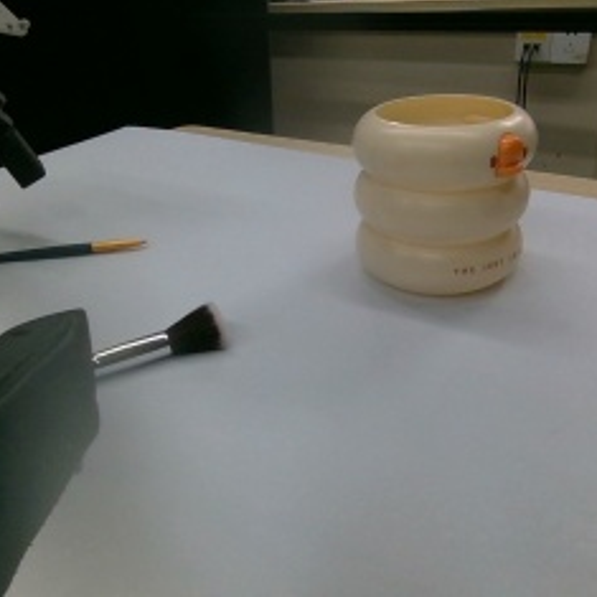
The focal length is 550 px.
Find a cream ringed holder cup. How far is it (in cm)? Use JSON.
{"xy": [445, 146], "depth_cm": 27.8}
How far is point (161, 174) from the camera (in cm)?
56.2
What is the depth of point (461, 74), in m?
1.523
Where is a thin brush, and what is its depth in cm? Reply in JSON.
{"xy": [194, 334], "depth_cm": 29.1}
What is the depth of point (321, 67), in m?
1.747
